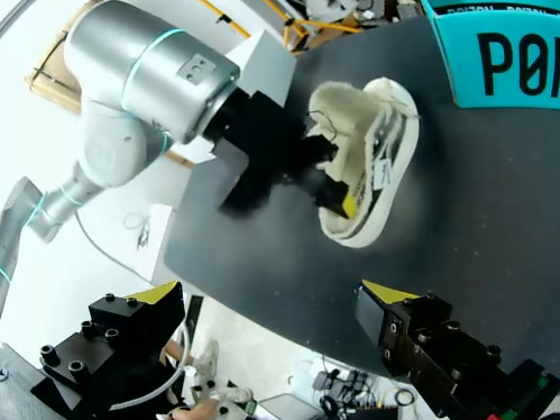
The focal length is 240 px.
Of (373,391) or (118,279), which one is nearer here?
(373,391)

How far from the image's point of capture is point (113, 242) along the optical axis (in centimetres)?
124.1

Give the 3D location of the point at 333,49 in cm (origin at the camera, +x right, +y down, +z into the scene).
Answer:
(14.1, -40.3, 49.2)

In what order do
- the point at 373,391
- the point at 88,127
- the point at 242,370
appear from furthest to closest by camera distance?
1. the point at 242,370
2. the point at 373,391
3. the point at 88,127

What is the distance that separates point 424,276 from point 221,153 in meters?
0.258

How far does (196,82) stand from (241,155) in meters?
0.074

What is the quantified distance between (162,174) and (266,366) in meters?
1.368

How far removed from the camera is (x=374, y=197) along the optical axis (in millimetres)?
268

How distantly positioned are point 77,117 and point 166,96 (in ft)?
4.863

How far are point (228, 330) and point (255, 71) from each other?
149.8cm

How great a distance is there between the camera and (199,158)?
2.337 ft

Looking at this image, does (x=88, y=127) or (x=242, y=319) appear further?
(x=242, y=319)

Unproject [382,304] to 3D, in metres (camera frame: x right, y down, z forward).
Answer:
(0.041, 0.038, 0.084)

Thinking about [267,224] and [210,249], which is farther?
[210,249]

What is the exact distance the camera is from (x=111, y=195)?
120.8cm

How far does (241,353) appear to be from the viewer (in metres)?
1.279

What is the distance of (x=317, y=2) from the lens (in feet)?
5.759

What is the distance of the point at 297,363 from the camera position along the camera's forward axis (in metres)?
0.929

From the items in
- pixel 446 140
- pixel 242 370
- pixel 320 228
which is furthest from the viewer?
pixel 242 370

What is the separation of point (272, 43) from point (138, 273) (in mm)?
1387

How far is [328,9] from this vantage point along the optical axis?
1737 millimetres

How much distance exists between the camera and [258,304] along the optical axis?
0.383 metres

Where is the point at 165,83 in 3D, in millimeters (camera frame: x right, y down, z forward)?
(-92, -101, 155)
